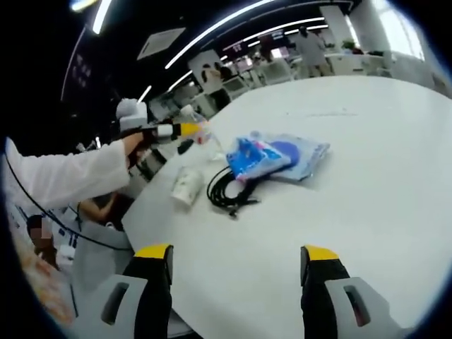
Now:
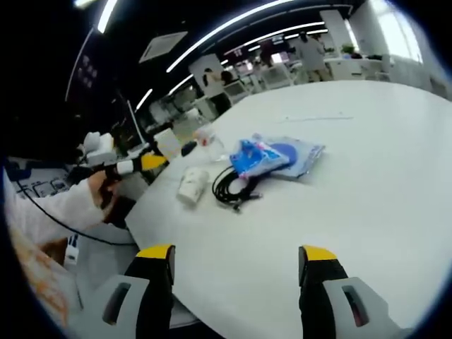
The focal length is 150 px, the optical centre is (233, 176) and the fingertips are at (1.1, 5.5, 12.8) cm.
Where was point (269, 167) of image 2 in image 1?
[269, 168]
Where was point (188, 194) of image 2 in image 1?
[181, 197]
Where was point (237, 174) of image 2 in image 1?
[234, 175]
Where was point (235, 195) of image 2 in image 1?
[232, 200]
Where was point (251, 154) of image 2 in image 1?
[249, 153]
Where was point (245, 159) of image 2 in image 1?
[242, 159]
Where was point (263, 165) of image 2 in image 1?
[262, 166]
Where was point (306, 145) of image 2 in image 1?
[308, 144]
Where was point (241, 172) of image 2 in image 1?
[238, 174]
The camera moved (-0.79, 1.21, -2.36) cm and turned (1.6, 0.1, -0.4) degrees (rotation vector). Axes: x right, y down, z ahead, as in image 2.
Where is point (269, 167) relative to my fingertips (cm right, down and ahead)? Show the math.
Match in image 1: (269, 168)
Lens distortion: small
Corrected for the turn = (269, 168) rotated by (-1.6, -0.1, 0.4) degrees = (269, 172)
Disparity in y = 172 - 167 = 5 px, too small to triangulate
Depth: about 28.1 cm
Right of the camera: about 6.9 cm
Down from the camera: about -1.8 cm
Offset = (right, down, depth) - fingertips = (6.9, -1.8, 28.1) - (1.1, 5.5, 12.8) = (5.8, -7.3, 15.3) cm
Is that point where the fingertips would close? no
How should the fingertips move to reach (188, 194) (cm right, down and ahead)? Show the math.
Match in image 1: (181, 197)
Lens distortion: small
Corrected for the turn = (181, 197) rotated by (-1.6, -0.1, 0.4) degrees = (180, 201)
Disparity in x = 180 - 188 = -8 px, too small to triangulate
Depth: about 32.9 cm
Right of the camera: about -10.4 cm
Down from the camera: about 4.1 cm
Offset = (right, down, depth) - fingertips = (-10.4, 4.1, 32.9) - (1.1, 5.5, 12.8) = (-11.5, -1.4, 20.1) cm
Is that point where the fingertips would close? no
